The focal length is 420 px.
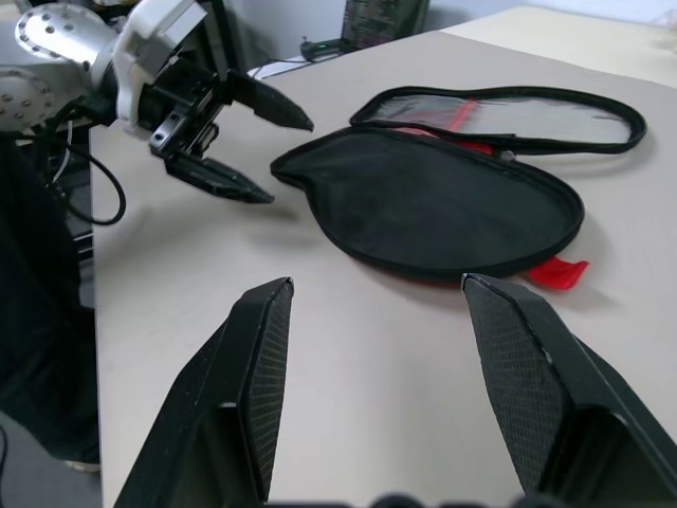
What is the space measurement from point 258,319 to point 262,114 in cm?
27.1

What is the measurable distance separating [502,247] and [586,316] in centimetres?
6.0

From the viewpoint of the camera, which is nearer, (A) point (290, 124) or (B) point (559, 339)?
(B) point (559, 339)

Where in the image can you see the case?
[444,202]

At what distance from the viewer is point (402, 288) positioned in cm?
24.9

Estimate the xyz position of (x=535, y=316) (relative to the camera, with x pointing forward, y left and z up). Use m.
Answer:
(0.073, -0.036, -0.011)

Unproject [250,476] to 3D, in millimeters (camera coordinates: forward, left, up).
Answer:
(66, 13, -35)

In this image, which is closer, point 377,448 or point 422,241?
point 377,448

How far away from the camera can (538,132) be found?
36.4cm

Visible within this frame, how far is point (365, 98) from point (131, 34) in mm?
267

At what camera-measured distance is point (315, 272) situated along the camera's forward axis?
266 mm

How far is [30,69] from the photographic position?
0.265m

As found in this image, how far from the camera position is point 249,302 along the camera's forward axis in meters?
0.080

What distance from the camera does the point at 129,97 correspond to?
10.33 inches

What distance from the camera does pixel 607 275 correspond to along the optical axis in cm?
23.7

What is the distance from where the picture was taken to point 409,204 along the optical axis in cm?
30.1

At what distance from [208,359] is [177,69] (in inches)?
10.39

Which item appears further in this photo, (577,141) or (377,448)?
(577,141)
